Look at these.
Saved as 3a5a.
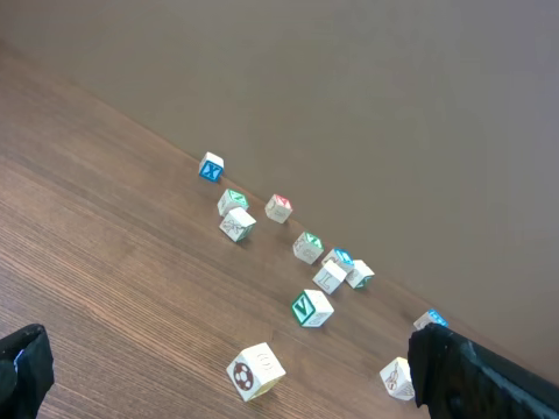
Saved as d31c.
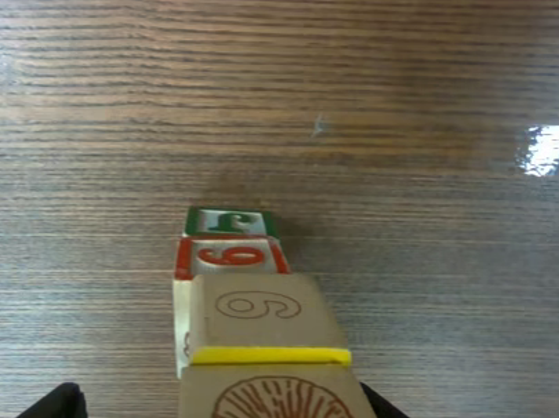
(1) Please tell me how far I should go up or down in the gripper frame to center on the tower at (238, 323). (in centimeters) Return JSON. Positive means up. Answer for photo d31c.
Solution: {"up_cm": 2.0}
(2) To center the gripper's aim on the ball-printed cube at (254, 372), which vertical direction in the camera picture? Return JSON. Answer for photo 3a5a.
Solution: {"answer": "down"}
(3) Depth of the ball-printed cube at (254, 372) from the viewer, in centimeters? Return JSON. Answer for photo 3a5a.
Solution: {"answer_cm": 29.2}
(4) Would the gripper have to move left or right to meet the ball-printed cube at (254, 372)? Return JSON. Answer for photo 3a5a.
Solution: {"answer": "right"}
